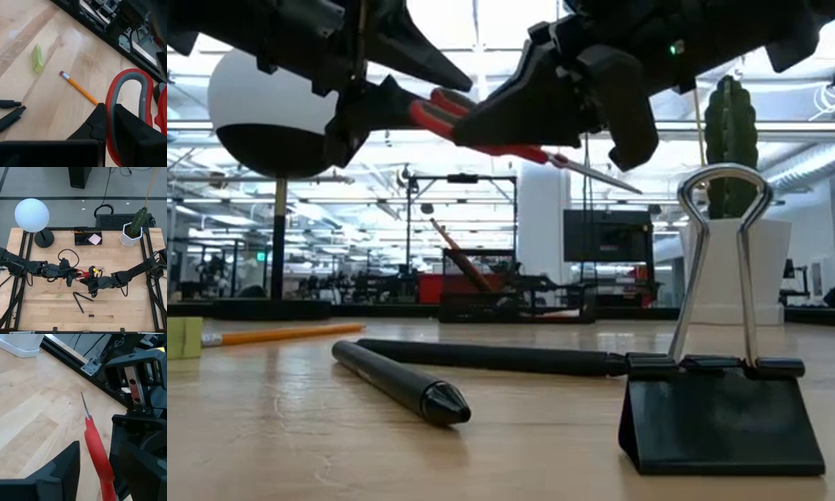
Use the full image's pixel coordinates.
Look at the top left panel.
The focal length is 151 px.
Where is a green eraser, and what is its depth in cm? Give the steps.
Pixel: (37, 59)
Endpoints: (36, 44), (39, 73)
Size in the image = sqrt((39 - 36)**2 + (73 - 44)**2) = 29 px
Real size ~ 5.2 cm
Distance = focal length * real size / size in the image = 151 * 5.2 / 29 = 27.1 cm
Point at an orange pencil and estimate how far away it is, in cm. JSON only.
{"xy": [79, 88], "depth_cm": 29.2}
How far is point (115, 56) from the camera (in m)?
0.47
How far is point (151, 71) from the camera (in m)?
0.55
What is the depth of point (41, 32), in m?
0.32
